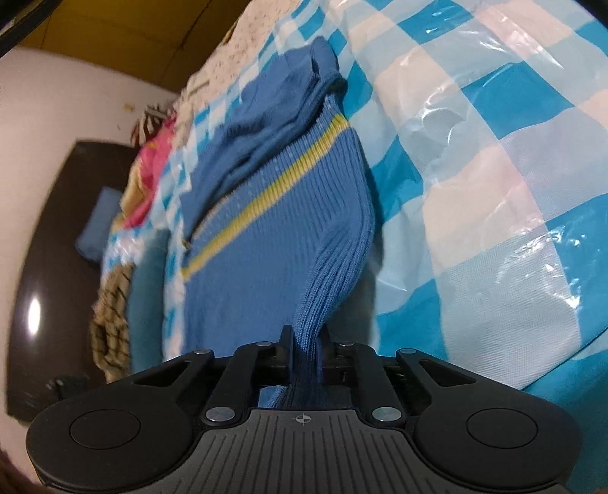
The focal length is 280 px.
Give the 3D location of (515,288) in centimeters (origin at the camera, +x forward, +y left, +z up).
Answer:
(7.8, -7.3, -0.9)

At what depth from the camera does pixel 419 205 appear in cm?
14.1

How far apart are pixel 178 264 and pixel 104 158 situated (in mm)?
1355

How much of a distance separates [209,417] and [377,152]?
0.612 feet

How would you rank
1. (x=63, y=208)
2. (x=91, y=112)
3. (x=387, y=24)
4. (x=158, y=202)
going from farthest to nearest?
(x=91, y=112), (x=63, y=208), (x=158, y=202), (x=387, y=24)

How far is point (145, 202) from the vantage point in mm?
942

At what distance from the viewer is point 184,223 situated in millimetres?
441

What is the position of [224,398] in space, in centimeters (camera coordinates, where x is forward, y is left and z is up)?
(6.1, 1.9, -3.3)

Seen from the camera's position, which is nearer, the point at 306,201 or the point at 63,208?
the point at 306,201

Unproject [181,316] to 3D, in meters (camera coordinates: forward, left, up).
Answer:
(0.412, 0.195, -0.086)

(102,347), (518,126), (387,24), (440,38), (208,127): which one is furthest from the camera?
(208,127)

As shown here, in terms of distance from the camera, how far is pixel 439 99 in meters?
0.15

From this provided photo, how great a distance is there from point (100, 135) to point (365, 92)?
2.00m

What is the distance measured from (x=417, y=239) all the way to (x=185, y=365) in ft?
0.39

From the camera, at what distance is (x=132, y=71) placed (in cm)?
168.4

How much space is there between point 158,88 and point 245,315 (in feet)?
8.65

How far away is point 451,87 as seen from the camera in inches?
5.45

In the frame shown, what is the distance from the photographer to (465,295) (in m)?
0.10

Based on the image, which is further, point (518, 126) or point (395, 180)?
point (395, 180)

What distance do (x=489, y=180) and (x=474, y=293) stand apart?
1.99 inches

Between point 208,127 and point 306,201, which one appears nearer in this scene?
point 306,201

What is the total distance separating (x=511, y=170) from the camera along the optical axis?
0.300ft

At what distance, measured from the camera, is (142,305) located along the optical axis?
474mm
